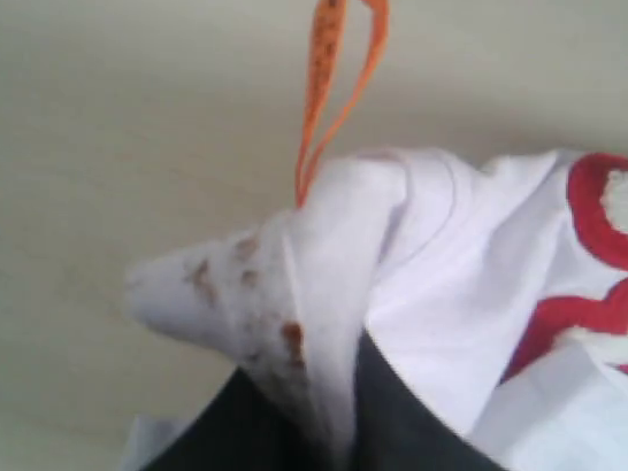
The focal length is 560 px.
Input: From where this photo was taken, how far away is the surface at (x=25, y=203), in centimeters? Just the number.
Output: 26.9
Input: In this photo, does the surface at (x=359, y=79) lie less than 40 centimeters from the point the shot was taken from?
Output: yes
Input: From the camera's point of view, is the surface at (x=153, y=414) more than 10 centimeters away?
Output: yes
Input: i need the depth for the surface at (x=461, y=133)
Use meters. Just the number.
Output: 0.234
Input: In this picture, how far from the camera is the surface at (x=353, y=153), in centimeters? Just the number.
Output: 24.1
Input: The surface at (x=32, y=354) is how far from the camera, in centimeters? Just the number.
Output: 27.8
